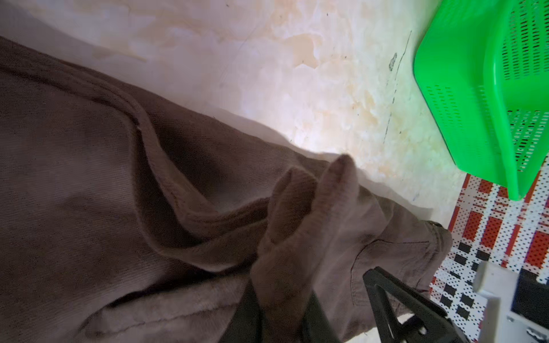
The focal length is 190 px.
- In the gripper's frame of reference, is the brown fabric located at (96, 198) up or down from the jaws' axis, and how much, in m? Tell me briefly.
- 0.020 meters up relative to the gripper axis.
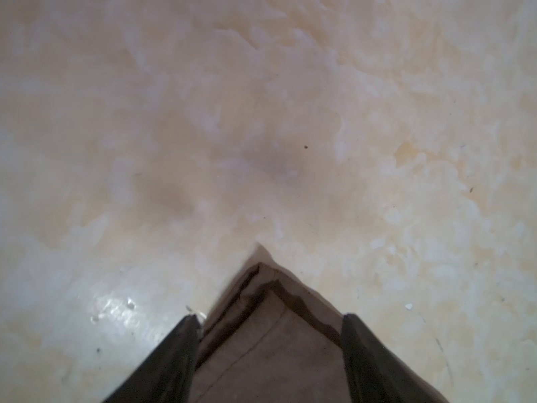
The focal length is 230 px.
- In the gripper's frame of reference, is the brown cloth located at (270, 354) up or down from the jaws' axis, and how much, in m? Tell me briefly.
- 0.068 meters down relative to the gripper axis.
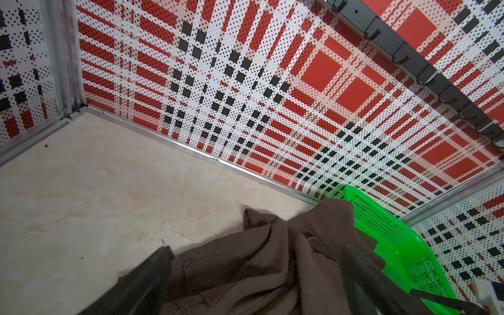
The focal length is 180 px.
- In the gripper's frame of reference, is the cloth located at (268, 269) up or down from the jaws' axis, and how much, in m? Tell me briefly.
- 0.261 meters down relative to the gripper axis.
